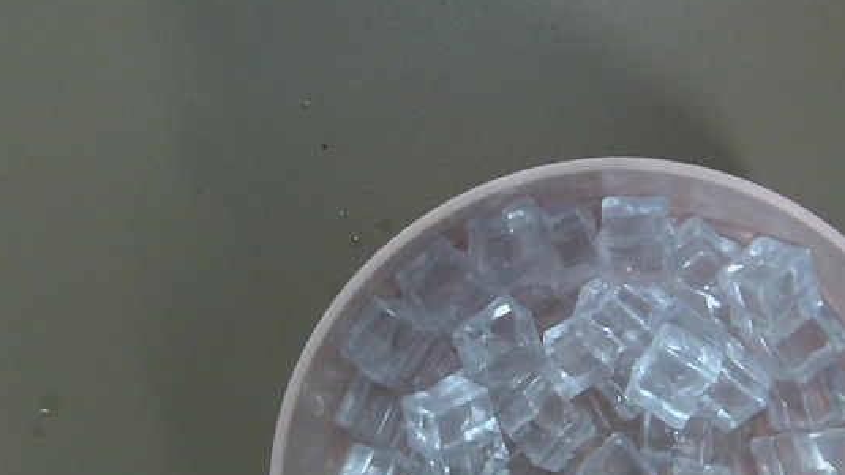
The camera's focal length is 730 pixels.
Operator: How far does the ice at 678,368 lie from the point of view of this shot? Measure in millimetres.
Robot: Roughly 239mm
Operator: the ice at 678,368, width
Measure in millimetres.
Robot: Roughly 23mm
